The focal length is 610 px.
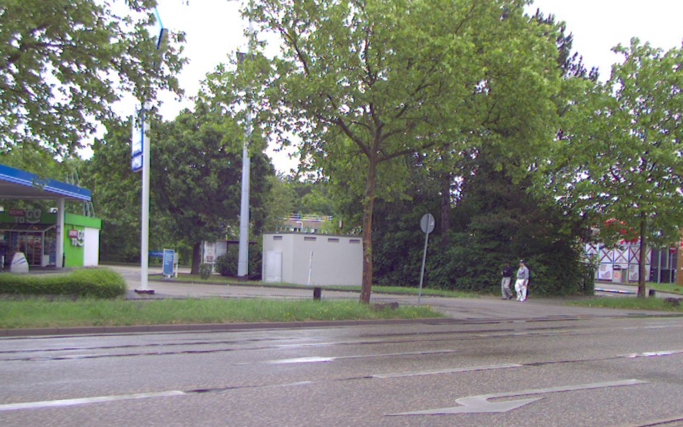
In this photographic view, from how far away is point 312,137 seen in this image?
20743mm

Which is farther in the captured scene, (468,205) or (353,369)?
(468,205)

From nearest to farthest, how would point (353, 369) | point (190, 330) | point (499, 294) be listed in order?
point (353, 369) → point (190, 330) → point (499, 294)

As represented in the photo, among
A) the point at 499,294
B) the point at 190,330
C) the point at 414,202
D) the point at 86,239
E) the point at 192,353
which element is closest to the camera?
the point at 192,353

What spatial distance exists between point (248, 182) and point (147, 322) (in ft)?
66.2

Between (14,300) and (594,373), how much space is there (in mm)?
12616

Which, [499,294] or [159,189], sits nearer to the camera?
[499,294]

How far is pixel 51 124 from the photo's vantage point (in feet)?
51.6

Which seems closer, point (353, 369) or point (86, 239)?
point (353, 369)

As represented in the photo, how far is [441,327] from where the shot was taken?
52.7ft

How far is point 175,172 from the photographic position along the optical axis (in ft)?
107

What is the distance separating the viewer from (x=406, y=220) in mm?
36897

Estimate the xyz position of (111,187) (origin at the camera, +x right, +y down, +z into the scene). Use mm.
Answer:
(-12224, -1396, 31531)

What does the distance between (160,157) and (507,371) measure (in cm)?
2565

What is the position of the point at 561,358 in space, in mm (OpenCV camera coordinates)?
(3737, 2418, 10967)

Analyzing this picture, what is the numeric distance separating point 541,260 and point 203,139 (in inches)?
733

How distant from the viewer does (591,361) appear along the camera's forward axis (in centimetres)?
1073

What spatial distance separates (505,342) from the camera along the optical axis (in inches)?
515

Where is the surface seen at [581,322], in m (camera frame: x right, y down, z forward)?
(6.98, 3.13, 18.92)

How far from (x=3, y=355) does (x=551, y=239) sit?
29.9 m

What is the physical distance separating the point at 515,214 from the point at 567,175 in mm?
2987

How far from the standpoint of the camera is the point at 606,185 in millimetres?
28826

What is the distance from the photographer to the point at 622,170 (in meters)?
26.8
